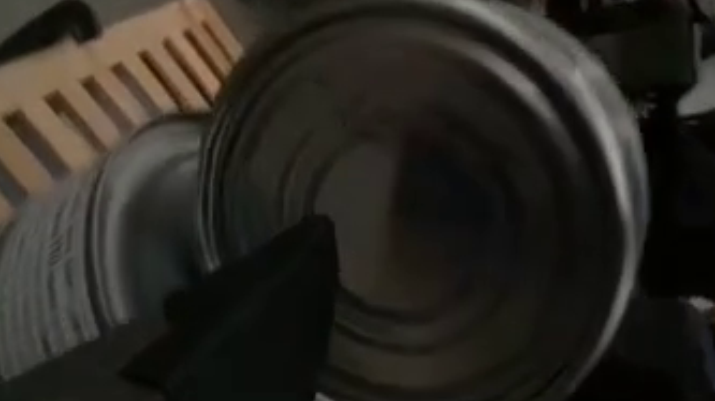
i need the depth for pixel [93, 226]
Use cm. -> 13.0cm.
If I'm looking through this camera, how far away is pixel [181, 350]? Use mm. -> 71mm.
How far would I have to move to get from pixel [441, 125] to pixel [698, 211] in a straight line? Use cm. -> 12.4cm.
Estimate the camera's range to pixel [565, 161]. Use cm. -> 10.4cm.
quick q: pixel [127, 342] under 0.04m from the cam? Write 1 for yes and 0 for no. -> 0
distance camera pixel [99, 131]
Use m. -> 0.372m.
